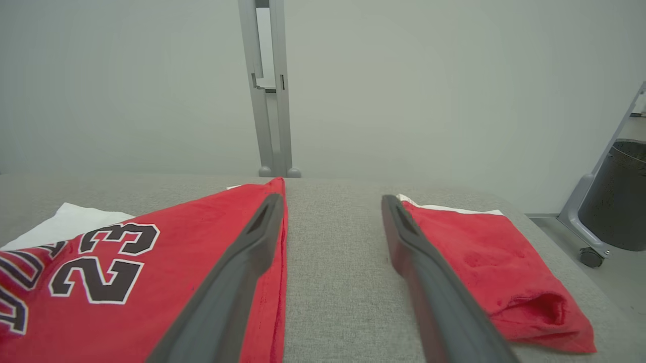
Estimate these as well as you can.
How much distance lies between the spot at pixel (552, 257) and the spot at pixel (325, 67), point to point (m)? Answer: 0.562 m.
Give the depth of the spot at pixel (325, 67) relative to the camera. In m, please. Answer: 0.609 m.
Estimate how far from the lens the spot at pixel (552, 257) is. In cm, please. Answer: 30.3 cm.
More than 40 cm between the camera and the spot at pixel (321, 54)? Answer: Yes.
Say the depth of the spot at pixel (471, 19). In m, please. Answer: 0.551 m.
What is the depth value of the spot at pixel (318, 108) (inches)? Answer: 26.0 in.
